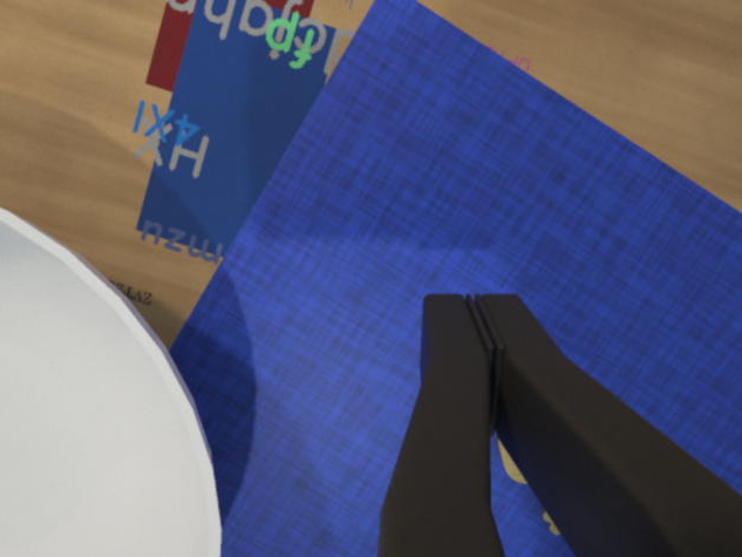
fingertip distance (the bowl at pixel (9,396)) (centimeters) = 16.6
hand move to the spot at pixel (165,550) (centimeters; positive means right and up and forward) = (-9.0, -9.2, +1.9)
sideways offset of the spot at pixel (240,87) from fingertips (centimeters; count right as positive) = -6.5
